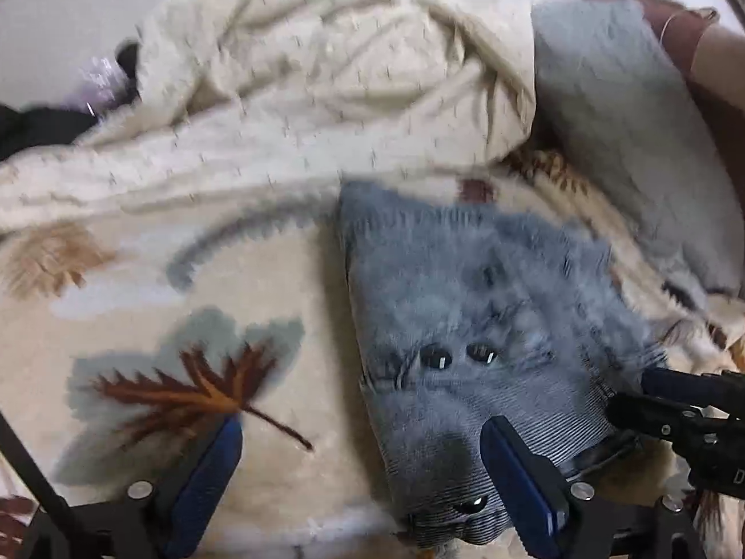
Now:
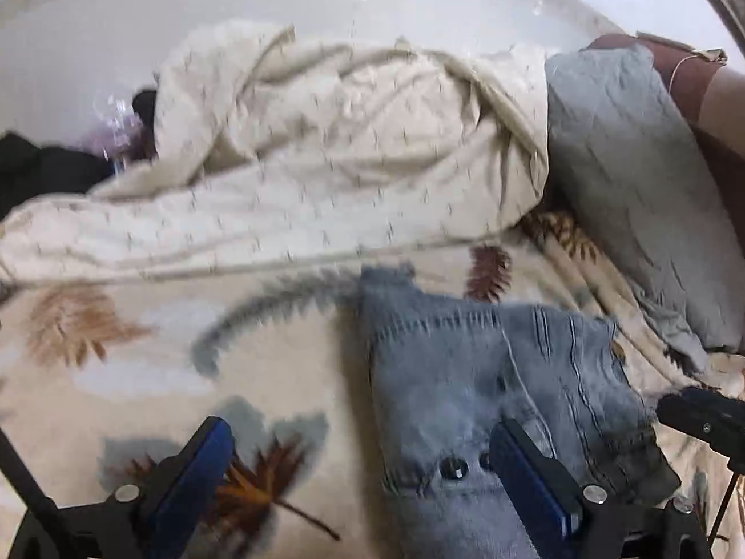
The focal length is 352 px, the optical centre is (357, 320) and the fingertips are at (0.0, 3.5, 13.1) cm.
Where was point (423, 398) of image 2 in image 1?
[403, 287]
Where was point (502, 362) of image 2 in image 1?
[489, 258]
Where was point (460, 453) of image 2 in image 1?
[443, 341]
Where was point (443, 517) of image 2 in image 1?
[425, 411]
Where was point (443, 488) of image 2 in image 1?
[424, 378]
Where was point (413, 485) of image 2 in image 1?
[389, 376]
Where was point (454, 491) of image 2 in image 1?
[437, 382]
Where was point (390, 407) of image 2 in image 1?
[366, 297]
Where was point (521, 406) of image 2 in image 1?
[512, 300]
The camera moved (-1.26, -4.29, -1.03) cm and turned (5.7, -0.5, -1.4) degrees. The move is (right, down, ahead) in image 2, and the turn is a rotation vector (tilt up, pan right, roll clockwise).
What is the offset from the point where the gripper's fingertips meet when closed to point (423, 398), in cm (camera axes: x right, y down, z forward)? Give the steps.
Same point in image 1: (403, 287)
Lens distortion: small
Corrected for the turn = (403, 287) rotated by (-5.7, 0.5, 1.4) degrees = (406, 323)
Shift in y = 323 - 398 = -75 px
Pixels from centre = 323 - 320 = 3 px
Depth = (focal length * move down - pixels from centre * move ahead) / shift = (352 * (-4.29) - 3 * (-1.03)) / (-75) = (-1510.08 - (-3.09)) / (-75) = -1506.99 / (-75) = 20.1 cm
Right of the camera ~ 3.9 cm
Down from the camera ~ 4.6 cm
From the fingertips = (right, down, depth) - fingertips = (3.9, 4.6, 20.1) - (0.0, 3.5, 13.1) = (3.9, 1.1, 7.0) cm
Between the fingers? no
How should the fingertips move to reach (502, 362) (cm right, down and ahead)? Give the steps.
Same point in image 1: (489, 258)
Lens distortion: too large to triangulate
Depth ~ 21.2 cm
Right of the camera ~ 9.3 cm
Down from the camera ~ 2.7 cm
From the fingertips = (right, down, depth) - fingertips = (9.3, 2.7, 21.2) - (0.0, 3.5, 13.1) = (9.3, -0.8, 8.1) cm
Between the fingers? no
